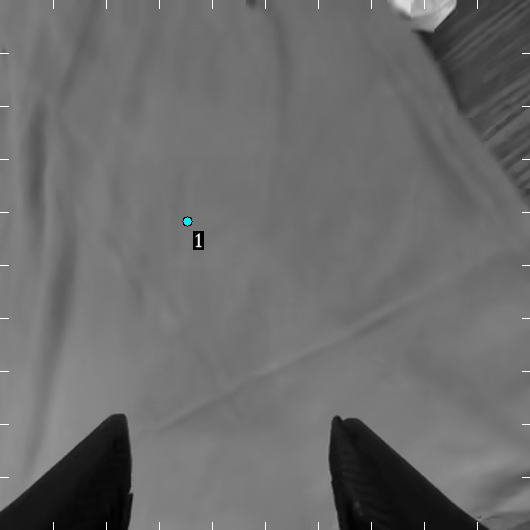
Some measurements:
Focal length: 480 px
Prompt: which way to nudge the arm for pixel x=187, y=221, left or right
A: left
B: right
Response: A

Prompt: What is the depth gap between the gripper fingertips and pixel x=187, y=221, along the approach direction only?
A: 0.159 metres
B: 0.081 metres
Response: A

